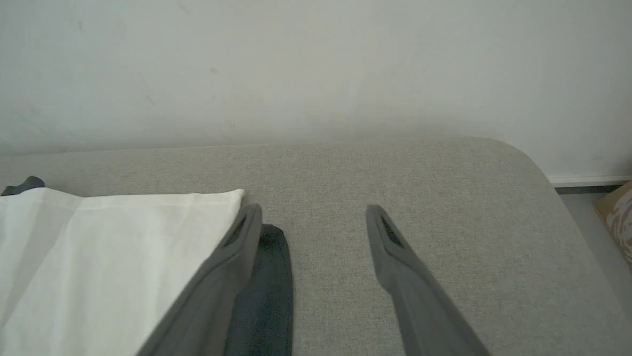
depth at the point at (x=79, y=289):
247 millimeters
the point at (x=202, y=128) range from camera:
469 millimeters
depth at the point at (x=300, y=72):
378 millimeters
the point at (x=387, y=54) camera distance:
354 millimeters
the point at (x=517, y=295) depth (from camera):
237 millimeters
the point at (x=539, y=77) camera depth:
380 millimeters
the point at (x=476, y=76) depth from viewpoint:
381 millimeters
